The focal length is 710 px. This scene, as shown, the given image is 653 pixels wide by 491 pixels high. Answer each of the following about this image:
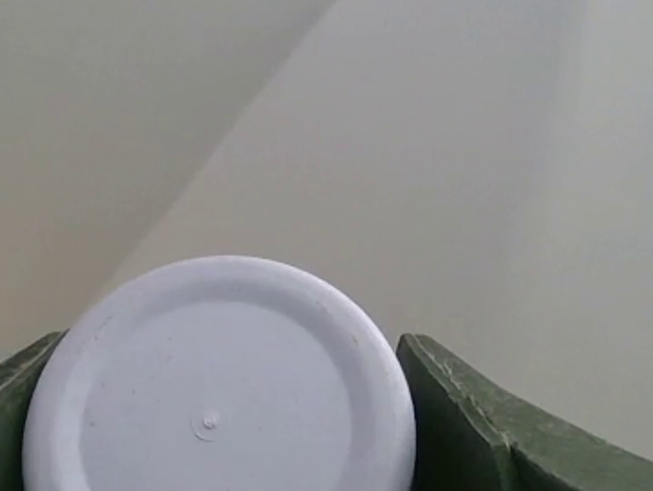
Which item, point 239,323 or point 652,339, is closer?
point 239,323

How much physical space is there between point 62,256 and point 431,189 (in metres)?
0.470

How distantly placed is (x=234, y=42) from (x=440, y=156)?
27.5 centimetres

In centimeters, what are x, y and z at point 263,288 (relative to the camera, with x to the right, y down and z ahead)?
(-1.1, 0.7, 11.8)

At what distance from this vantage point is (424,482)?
0.382 feet

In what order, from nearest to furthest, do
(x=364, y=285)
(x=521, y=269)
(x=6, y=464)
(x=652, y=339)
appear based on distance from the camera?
1. (x=6, y=464)
2. (x=652, y=339)
3. (x=521, y=269)
4. (x=364, y=285)

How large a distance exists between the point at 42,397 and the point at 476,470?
0.065m

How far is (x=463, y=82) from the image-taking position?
823mm

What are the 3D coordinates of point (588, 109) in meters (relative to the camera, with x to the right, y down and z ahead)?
(0.272, -0.141, 0.766)

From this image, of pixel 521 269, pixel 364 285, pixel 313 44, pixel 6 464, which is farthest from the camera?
pixel 313 44

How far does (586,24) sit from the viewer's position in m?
0.777

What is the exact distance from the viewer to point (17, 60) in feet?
2.118

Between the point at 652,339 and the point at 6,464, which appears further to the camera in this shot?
the point at 652,339

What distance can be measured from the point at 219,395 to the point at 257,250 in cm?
79.9

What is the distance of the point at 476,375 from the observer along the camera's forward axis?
11.6 cm

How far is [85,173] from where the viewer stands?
81.2 cm

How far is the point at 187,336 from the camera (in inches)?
4.49

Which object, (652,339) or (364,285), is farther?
(364,285)

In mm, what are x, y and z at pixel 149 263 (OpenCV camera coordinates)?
(-247, 25, 968)

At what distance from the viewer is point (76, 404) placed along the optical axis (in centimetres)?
10.4

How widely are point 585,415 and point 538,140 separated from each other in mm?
291

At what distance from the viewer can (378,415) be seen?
10.4 cm
